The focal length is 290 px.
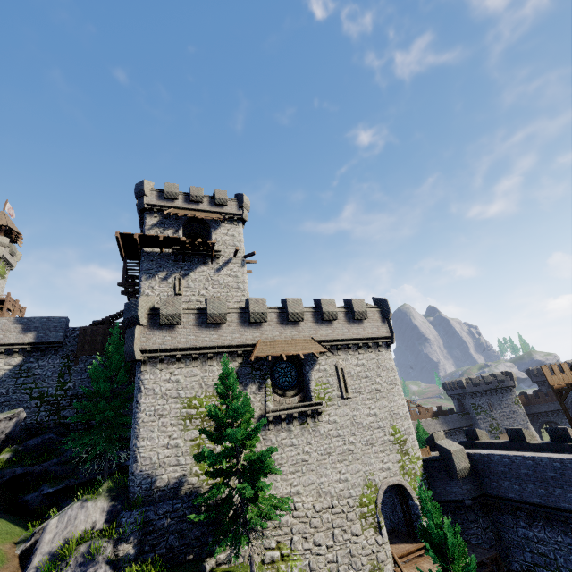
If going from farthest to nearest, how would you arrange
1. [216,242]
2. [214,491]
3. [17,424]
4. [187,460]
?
[216,242] → [17,424] → [187,460] → [214,491]

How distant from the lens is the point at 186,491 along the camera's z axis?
15836 millimetres

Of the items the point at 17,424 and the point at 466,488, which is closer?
the point at 17,424

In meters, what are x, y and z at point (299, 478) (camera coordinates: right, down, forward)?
(0.87, 12.13, 18.02)

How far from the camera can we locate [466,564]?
37.0 ft

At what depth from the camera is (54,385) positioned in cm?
2638

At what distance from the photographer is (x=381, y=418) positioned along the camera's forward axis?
2166 cm

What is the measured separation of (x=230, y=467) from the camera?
14.3m

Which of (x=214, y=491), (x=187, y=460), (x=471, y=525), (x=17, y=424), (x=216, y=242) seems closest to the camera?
(x=214, y=491)

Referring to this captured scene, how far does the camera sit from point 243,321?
20.9 metres

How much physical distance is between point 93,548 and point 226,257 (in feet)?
73.1

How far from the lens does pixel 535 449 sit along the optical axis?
68.5ft

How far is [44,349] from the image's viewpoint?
88.6ft

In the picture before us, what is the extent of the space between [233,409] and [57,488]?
632 inches

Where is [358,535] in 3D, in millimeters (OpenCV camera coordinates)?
(4449, 15258, 17469)

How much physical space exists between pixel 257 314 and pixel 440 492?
1829cm

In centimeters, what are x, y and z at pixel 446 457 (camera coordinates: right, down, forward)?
(1164, 1242, 2075)

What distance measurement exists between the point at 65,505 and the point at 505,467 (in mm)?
29384

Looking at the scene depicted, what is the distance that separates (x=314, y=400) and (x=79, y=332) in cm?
2453

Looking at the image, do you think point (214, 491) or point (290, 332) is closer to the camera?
point (214, 491)

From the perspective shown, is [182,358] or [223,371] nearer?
[223,371]

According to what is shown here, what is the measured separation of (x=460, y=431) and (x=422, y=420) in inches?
340

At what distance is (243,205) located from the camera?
32.1m
